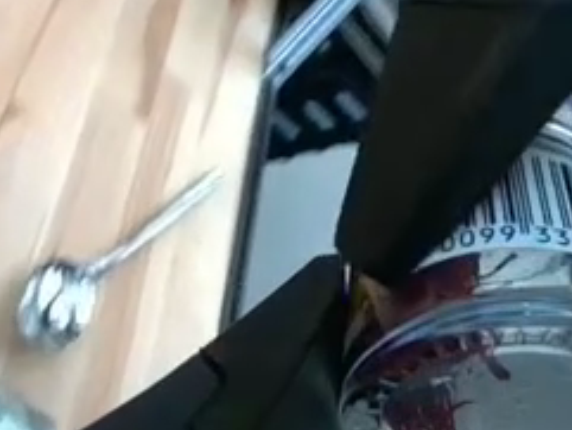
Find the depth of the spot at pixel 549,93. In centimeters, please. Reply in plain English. It's about 8.5 centimeters away.
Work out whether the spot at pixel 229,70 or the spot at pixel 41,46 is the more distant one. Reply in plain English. the spot at pixel 229,70
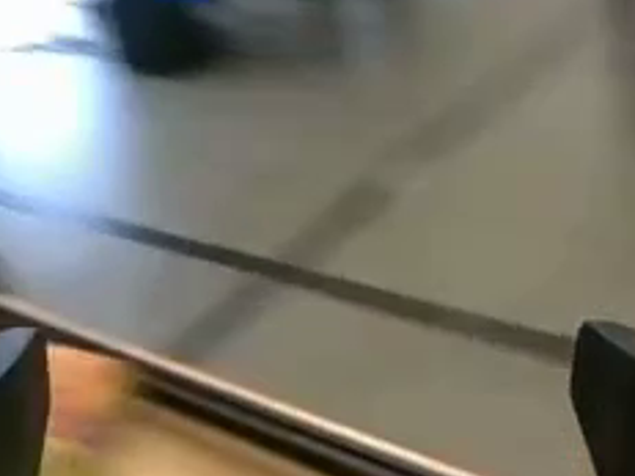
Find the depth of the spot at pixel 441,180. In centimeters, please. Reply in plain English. It's about 284.3 centimeters away.
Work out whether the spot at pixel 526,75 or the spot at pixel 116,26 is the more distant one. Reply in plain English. the spot at pixel 116,26
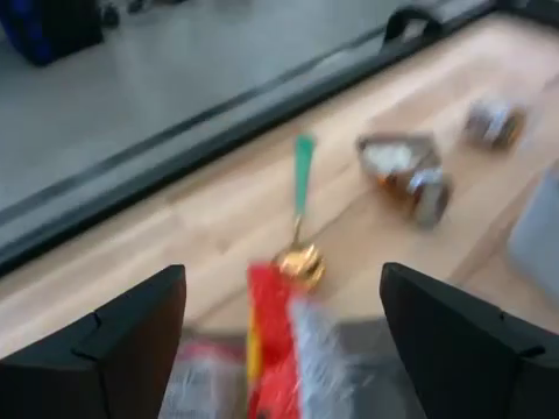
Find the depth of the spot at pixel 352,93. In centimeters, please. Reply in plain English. It's about 46.3 centimeters away.
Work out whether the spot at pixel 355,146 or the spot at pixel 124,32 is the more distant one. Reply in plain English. the spot at pixel 124,32
